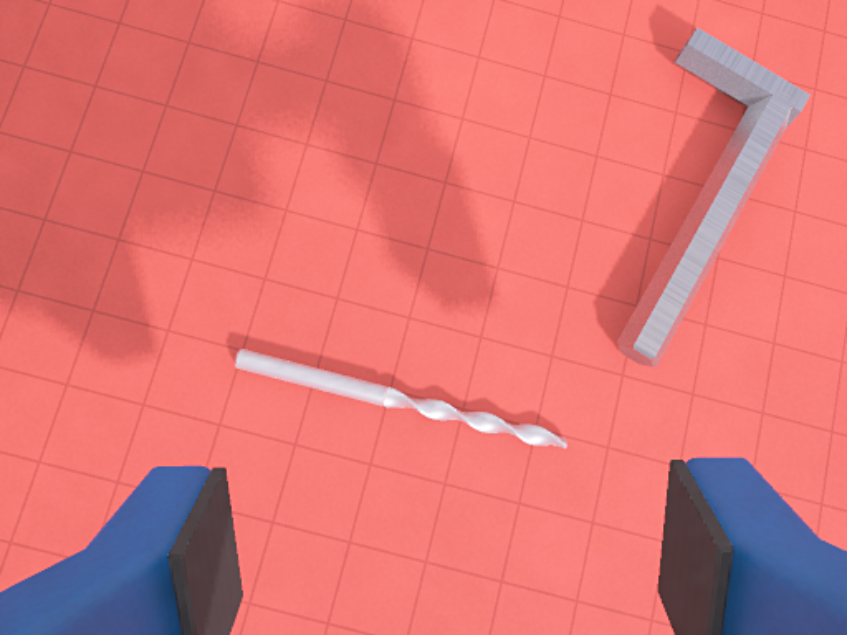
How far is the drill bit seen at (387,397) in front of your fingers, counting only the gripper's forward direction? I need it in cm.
4.3 cm

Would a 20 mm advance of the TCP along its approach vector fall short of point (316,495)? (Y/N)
Y

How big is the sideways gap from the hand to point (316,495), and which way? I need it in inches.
1.0 in to the left

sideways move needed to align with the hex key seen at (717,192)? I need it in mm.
56 mm to the right

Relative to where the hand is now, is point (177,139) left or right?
left

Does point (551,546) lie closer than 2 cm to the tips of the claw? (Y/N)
N

